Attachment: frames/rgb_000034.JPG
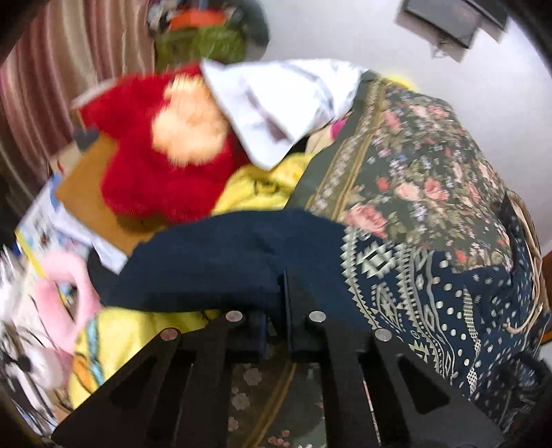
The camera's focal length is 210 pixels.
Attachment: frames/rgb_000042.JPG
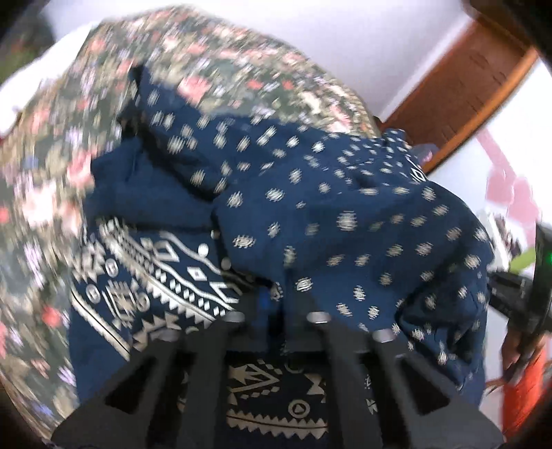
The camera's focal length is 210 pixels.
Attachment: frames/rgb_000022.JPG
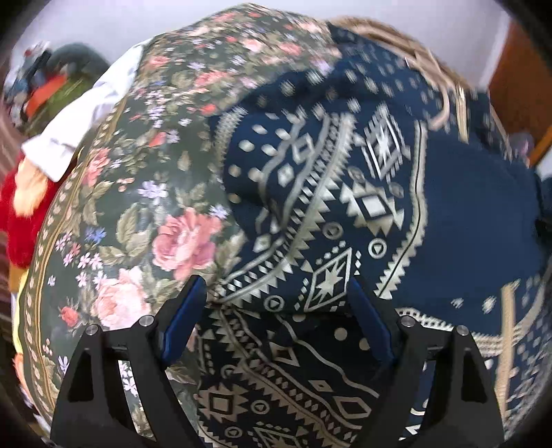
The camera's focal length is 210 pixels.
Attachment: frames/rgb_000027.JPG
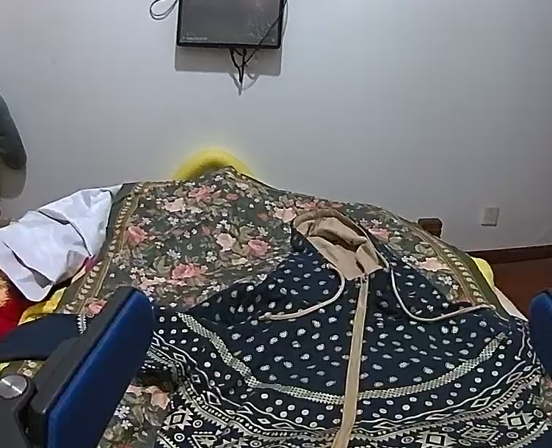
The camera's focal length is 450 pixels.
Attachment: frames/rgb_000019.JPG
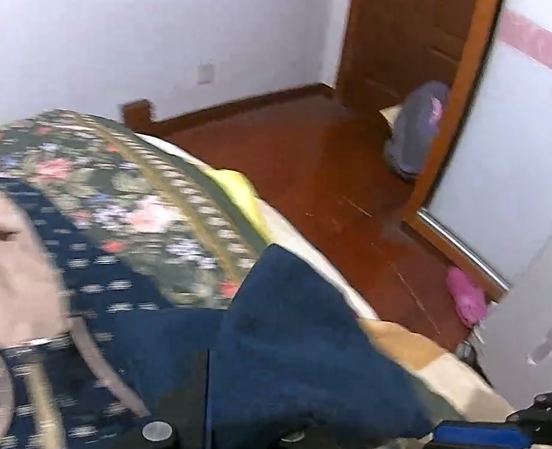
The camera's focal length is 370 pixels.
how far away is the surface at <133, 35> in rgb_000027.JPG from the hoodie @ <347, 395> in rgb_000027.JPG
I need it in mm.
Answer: 1604
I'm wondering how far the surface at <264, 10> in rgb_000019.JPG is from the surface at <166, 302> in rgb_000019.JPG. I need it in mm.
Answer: 1731
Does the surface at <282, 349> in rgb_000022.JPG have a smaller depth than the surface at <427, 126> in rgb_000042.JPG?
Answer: Yes.
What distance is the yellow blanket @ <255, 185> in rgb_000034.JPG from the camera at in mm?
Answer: 259
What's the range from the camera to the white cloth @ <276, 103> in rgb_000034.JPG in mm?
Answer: 282
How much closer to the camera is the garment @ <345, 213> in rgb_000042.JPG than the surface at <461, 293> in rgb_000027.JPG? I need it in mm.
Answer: 605
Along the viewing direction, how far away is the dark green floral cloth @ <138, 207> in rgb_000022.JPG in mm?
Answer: 162
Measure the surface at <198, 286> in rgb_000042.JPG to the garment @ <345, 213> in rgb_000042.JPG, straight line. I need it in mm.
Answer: 112
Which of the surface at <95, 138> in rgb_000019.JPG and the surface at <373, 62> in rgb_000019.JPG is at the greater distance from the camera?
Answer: surface at <373, 62> in rgb_000019.JPG
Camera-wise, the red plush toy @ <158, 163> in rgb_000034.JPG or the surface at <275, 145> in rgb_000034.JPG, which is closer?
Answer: red plush toy @ <158, 163> in rgb_000034.JPG
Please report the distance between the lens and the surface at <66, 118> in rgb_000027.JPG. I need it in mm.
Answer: 1718
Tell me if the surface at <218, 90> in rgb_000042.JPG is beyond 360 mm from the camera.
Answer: No.
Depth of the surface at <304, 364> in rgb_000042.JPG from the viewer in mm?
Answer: 70
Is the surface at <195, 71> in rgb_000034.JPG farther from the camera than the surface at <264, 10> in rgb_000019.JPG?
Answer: No.
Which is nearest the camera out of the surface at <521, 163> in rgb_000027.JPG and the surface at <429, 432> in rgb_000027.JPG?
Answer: surface at <429, 432> in rgb_000027.JPG
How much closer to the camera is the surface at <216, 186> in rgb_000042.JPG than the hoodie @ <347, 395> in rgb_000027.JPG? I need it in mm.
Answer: 340
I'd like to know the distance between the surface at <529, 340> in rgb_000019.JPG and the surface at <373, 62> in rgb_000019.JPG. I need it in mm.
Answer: 1615
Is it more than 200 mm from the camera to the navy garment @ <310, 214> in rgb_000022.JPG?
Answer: No.
